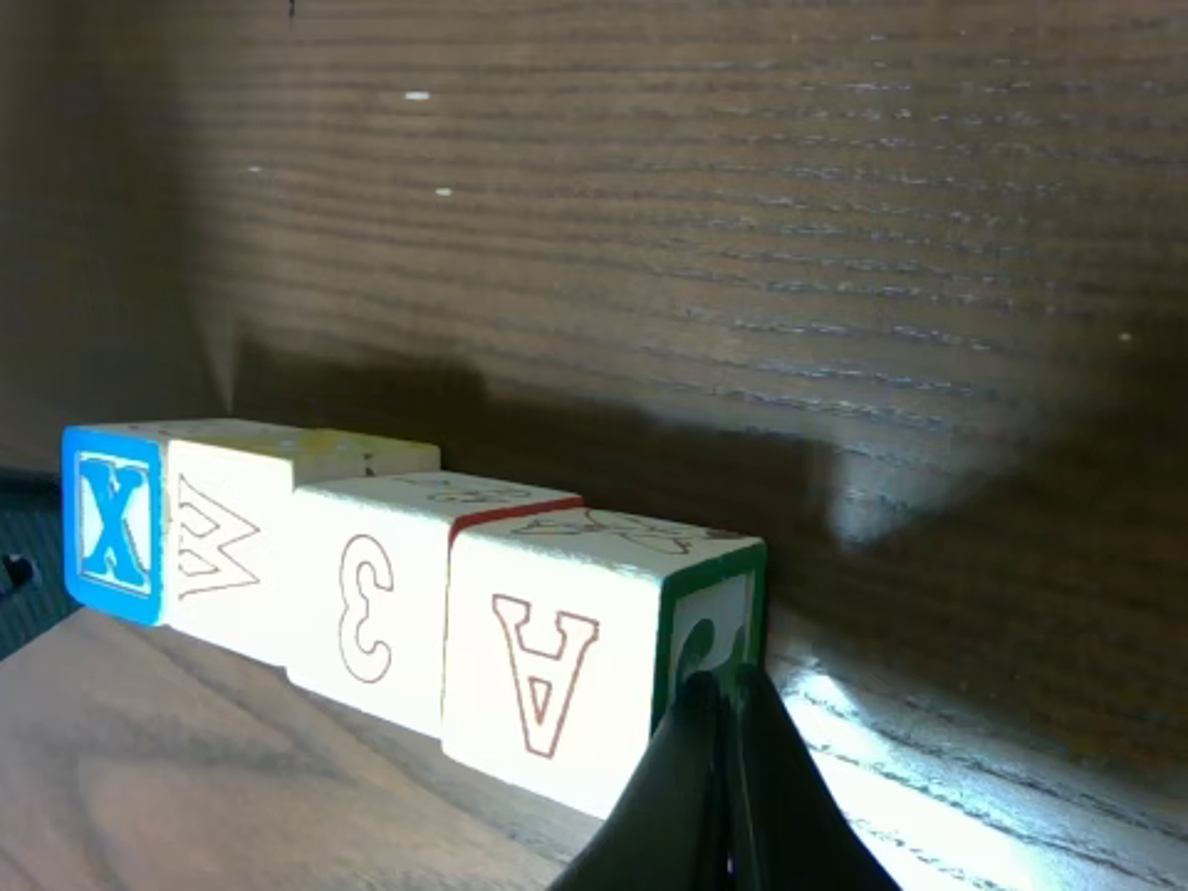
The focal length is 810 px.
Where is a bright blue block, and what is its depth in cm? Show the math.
Location: (110, 459)
Endpoints: (112, 434), (112, 612)
Size in pixels = 612 - 434 = 178 px
Real size ≈ 3.0 cm
Distance from the camera = focal length · real size / size in pixels = 810 · 3.0 / 178 = 13.7 cm
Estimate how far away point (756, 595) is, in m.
0.109
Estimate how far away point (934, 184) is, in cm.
10.1
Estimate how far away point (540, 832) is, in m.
0.135
